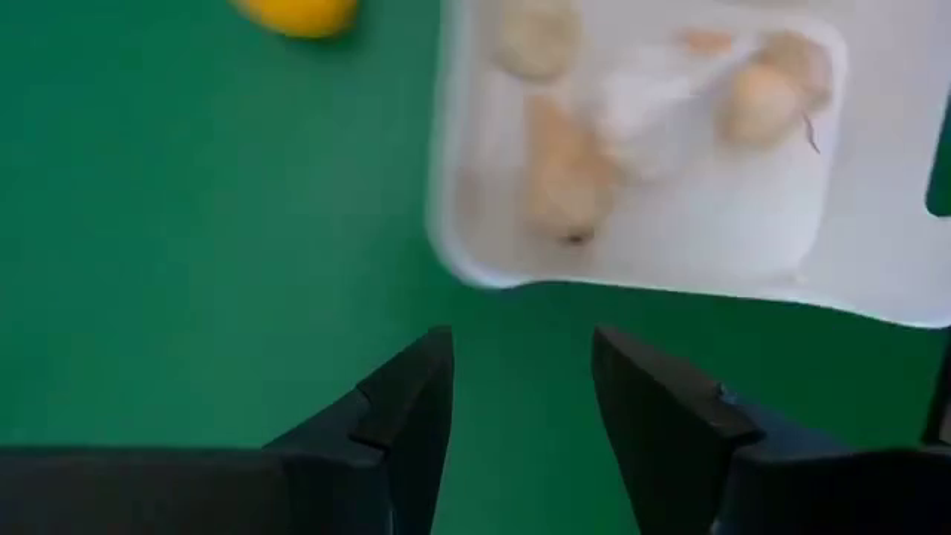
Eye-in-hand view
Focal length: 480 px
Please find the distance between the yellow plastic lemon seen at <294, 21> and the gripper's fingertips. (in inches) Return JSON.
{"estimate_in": 6.5}
